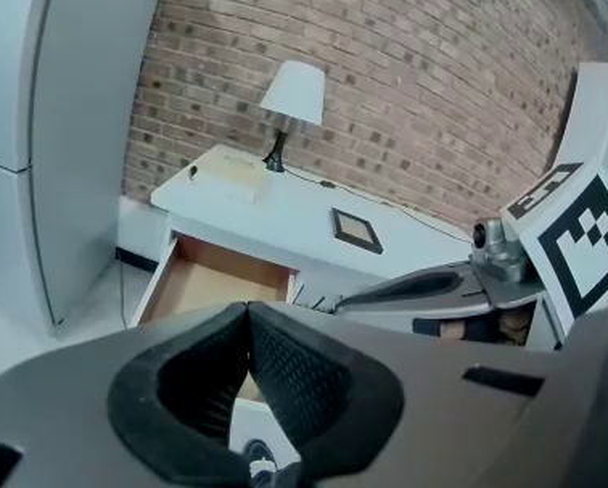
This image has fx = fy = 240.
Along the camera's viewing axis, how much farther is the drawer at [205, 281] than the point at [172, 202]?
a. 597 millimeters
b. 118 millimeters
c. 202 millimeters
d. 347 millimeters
c
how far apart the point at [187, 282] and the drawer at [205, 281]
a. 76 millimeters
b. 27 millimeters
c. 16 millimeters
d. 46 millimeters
d
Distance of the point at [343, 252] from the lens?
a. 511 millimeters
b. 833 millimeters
a
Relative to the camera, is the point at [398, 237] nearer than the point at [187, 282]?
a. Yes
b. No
b
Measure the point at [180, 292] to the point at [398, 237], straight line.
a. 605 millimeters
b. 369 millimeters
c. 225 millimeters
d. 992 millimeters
a
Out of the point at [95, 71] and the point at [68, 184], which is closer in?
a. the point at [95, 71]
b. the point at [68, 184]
a
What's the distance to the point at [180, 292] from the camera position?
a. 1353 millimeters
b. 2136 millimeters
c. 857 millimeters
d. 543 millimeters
d
